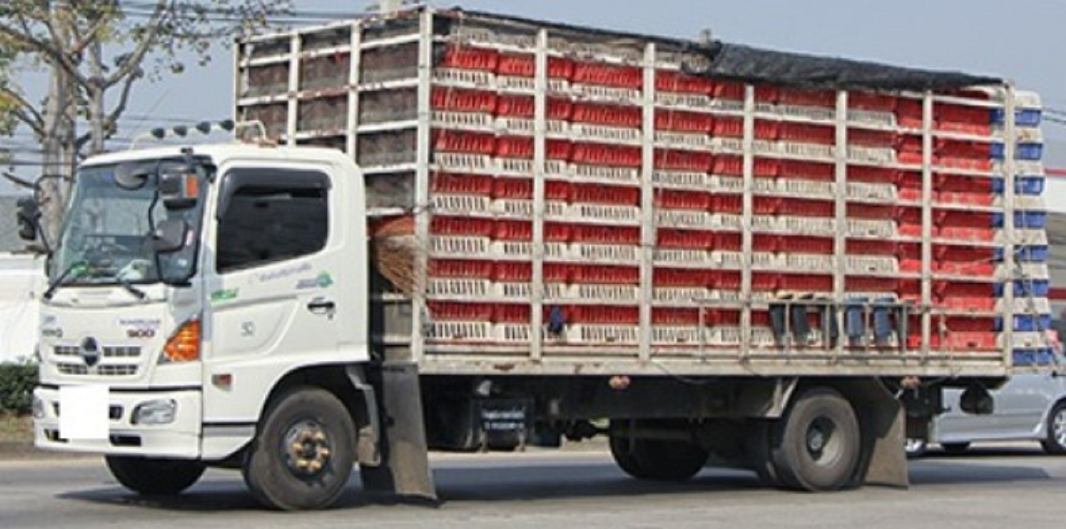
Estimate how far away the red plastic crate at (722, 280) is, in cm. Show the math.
Endpoints: (709, 282), (740, 283)
True size ≈ 27.1 cm
Size in pixels = √((740 − 709)² + (283 − 282)²) = 31 px
Focal length ≈ 1990 px
Distance = focal length × true size / size in pixels = 1990 × 27.1 / 31 = 1739.6 cm
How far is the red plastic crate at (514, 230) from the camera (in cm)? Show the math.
Endpoints: (493, 230), (531, 231)
True size ≈ 30.1 cm
Size in pixels = √((531 − 493)² + (231 − 230)²) = 38 px
Distance = focal length × true size / size in pixels = 1990 × 30.1 / 38 = 1576.3 cm
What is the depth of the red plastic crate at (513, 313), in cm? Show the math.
Endpoints: (494, 312), (530, 314)
True size ≈ 28.6 cm
Size in pixels = √((530 − 494)² + (314 − 312)²) = 36 px
Distance = focal length × true size / size in pixels = 1990 × 28.6 / 36 = 1580.9 cm
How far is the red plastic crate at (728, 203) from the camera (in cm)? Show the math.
Endpoints: (710, 202), (742, 204)
True size ≈ 27.5 cm
Size in pixels = √((742 − 710)² + (204 − 202)²) = 32 px
Distance = focal length × true size / size in pixels = 1990 × 27.5 / 32 = 1710.2 cm
